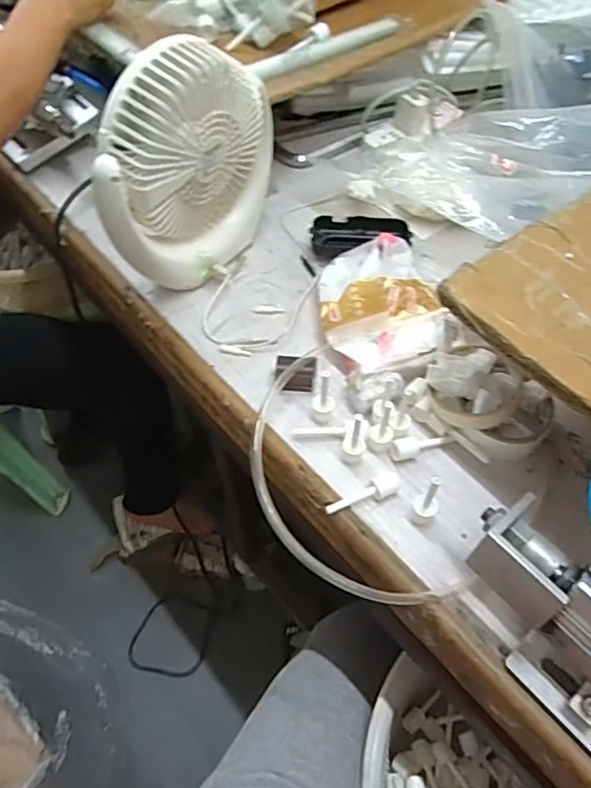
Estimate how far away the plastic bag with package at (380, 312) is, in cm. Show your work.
Opposite edges: (349, 251), (409, 365)
True size ≈ 12.5 cm
Apparent size = √((409 − 349)² + (365 − 251)²) = 129 px
Focal length ≈ 560 px
Depth = focal length × true size ÷ apparent size = 560 × 12.5 ÷ 129 = 54.3 cm
